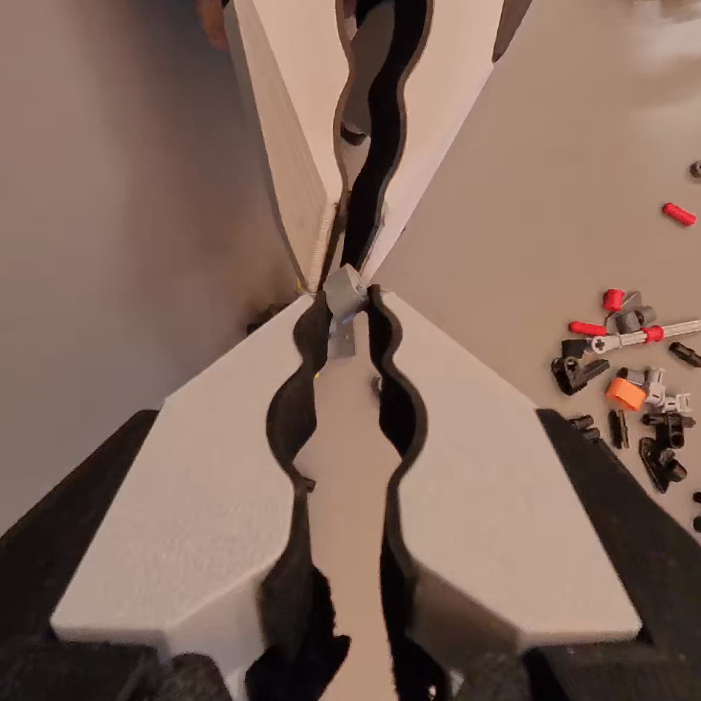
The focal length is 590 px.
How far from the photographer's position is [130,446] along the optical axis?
0.09 meters

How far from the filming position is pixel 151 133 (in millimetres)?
212

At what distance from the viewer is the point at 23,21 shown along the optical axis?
20.4 centimetres

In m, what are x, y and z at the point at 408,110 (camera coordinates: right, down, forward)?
(0.013, -0.055, 0.135)

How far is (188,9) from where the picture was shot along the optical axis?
0.719 ft

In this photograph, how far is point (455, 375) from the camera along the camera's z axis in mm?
102

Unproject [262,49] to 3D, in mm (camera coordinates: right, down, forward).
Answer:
(-18, -62, 121)

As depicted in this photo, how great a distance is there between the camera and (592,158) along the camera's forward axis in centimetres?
25.9

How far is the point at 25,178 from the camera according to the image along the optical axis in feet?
0.66

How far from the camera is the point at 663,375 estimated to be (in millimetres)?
250

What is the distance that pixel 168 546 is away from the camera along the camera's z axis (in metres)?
0.07

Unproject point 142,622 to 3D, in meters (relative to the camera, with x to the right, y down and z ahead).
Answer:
(-0.022, 0.029, 0.064)
